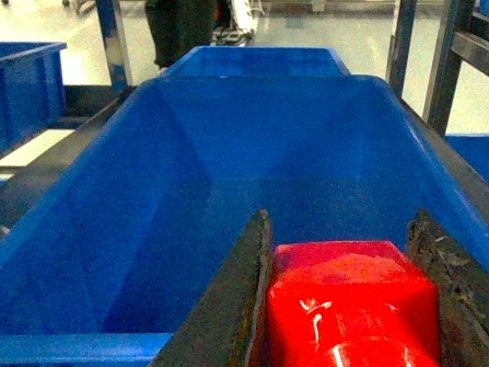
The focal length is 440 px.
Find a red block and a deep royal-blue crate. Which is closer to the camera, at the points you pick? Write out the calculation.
Red block: at (350, 305), depth: about 7.6 cm
Deep royal-blue crate: at (214, 173), depth: about 66.2 cm
Compare the depths: 7.6 < 66.2
Closer: red block
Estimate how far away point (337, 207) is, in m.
0.605
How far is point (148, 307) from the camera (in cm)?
44.1
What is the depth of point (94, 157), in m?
0.400
